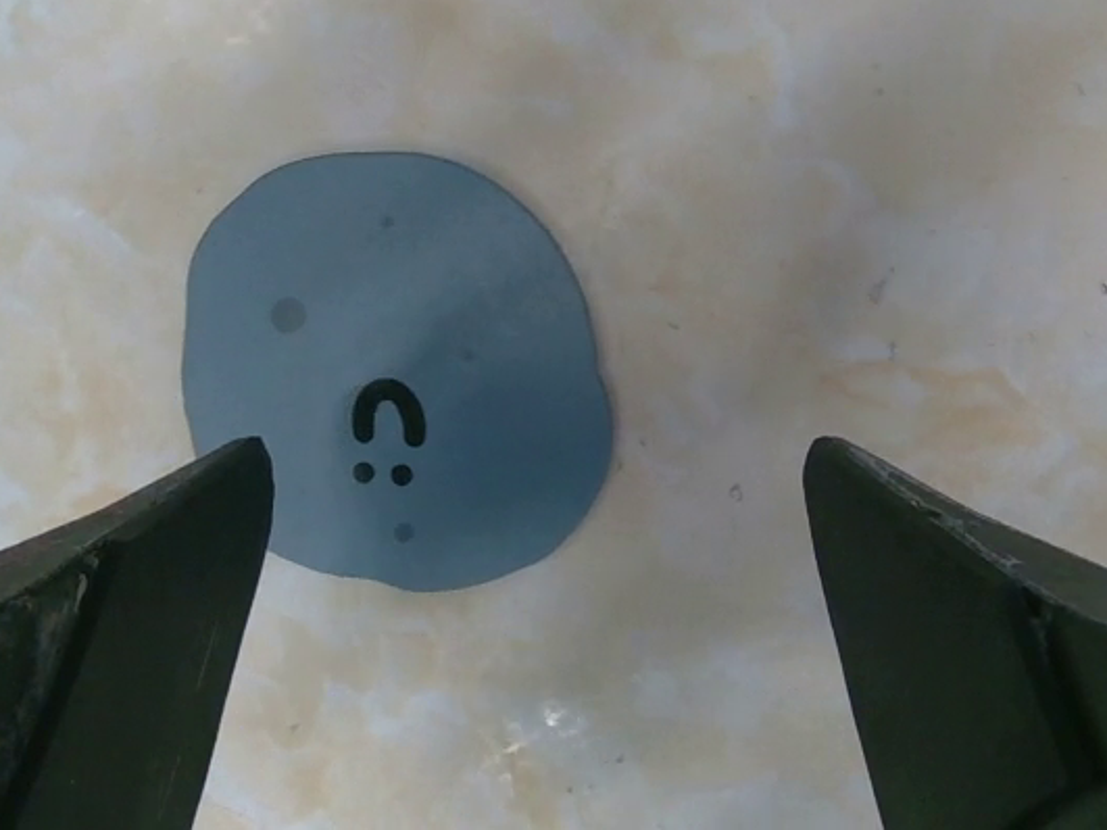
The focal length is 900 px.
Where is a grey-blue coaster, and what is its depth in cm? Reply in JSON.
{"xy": [397, 368], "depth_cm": 17.4}
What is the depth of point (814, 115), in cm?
16.6
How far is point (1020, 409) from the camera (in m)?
0.166
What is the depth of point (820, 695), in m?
0.172
